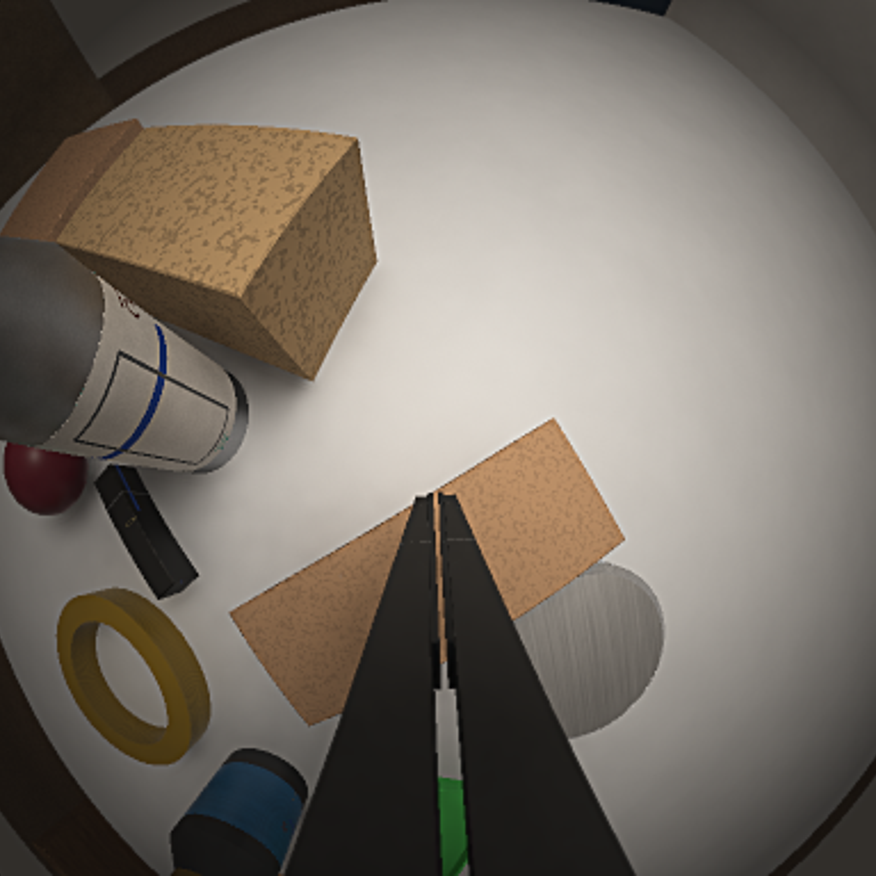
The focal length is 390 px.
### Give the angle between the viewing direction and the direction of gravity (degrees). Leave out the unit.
9

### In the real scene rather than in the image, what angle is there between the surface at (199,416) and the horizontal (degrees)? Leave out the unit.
90

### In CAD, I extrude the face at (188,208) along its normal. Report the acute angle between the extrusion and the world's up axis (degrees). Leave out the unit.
0

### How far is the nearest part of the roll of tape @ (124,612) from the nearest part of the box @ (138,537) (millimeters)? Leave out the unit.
21

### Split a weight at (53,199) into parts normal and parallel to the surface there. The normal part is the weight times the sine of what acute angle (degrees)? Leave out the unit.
90

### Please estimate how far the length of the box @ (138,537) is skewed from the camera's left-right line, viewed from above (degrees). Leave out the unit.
49

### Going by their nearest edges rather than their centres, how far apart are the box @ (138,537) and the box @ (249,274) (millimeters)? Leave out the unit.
81

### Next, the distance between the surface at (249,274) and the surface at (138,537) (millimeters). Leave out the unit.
135

